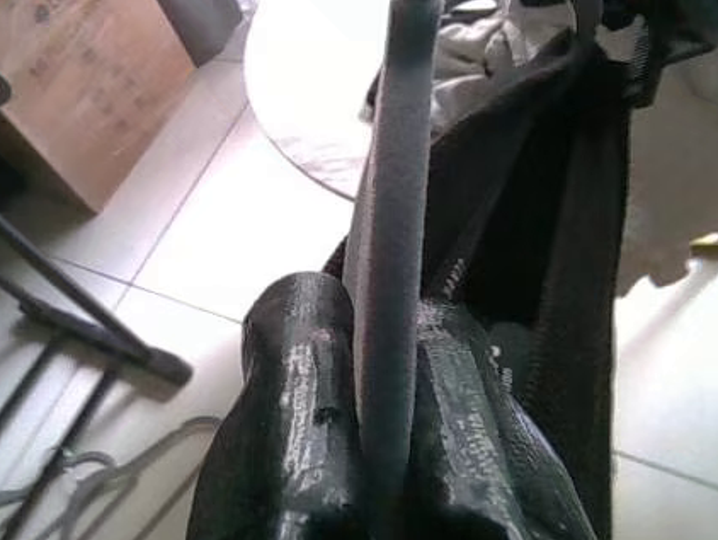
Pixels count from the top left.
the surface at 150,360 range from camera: 0.98 m.
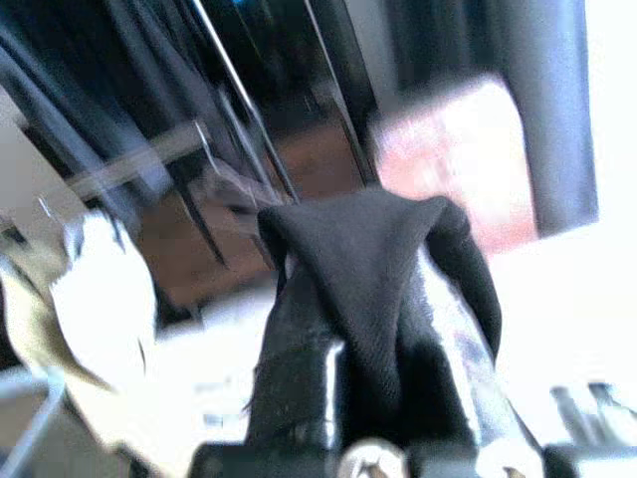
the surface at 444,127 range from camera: 0.98 m.
